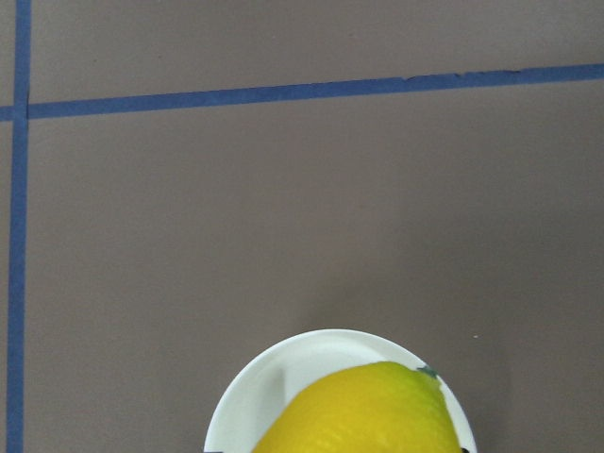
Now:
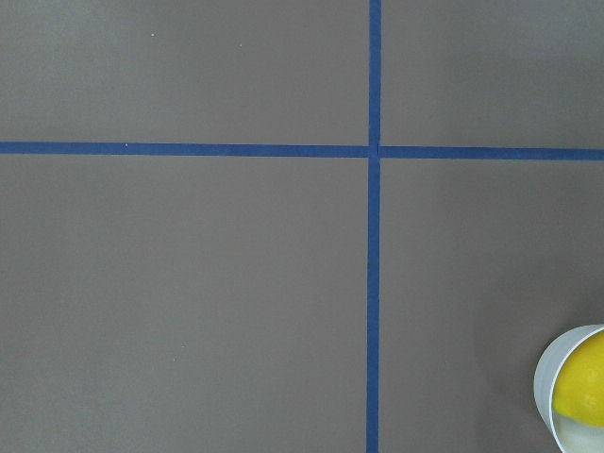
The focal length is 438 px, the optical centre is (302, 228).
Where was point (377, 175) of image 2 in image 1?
[23, 142]
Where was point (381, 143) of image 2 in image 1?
[30, 100]
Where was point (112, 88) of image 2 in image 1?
out of view
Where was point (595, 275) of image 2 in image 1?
[333, 260]
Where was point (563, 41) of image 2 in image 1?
out of view
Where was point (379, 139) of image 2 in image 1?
[28, 94]
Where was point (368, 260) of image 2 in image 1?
[10, 261]
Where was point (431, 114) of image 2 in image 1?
[96, 57]
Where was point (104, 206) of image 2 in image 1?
out of view
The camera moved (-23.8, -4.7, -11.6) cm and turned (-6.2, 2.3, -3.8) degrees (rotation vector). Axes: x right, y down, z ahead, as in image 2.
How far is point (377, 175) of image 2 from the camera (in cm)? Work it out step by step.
In image 1: (23, 142)
Lens distortion: small
With the camera's turn undone = (23, 142) rotated by (6.2, -2.3, 3.8) degrees = (-3, 68)
Parallax in x = -3 - 377 = -380 px
Pixels from centre = -3 - 302 = -305 px
Depth = (focal length * move right - pixels from centre * move ahead) / parallax = (438 * (-23.8) - (-305) * (-11.6)) / (-380) = (-10424.4 - 3538) / (-380) = -13962.4 / (-380) = 36.7 cm
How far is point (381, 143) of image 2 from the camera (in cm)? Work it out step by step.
In image 1: (30, 100)
Lens distortion: small
With the camera's turn undone = (30, 100) rotated by (6.2, -2.3, 3.8) degrees = (4, 22)
Parallax in x = 4 - 381 = -377 px
Pixels from centre = 4 - 302 = -298 px
Depth = (focal length * move right - pixels from centre * move ahead) / parallax = (438 * (-23.8) - (-298) * (-11.6)) / (-377) = (-10424.4 - 3456.8) / (-377) = -13881.2 / (-377) = 36.8 cm
